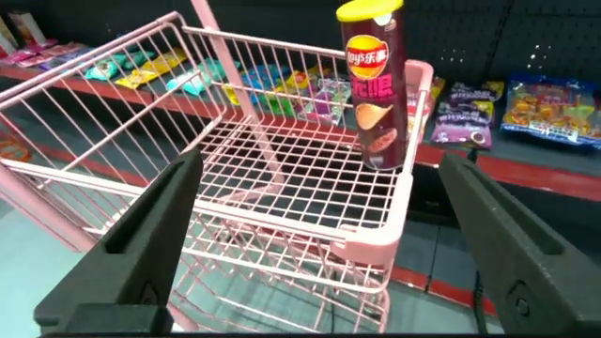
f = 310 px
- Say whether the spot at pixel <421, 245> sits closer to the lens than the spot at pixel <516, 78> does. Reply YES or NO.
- NO
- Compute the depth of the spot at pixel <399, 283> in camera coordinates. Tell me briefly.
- 84.2 centimetres.
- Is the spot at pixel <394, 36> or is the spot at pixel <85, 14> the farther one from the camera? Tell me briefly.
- The spot at pixel <85, 14> sits farther back.
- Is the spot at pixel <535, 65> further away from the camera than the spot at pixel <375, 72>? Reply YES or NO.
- YES
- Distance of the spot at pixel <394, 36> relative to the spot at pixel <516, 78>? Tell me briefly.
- Close to 56.5 centimetres.
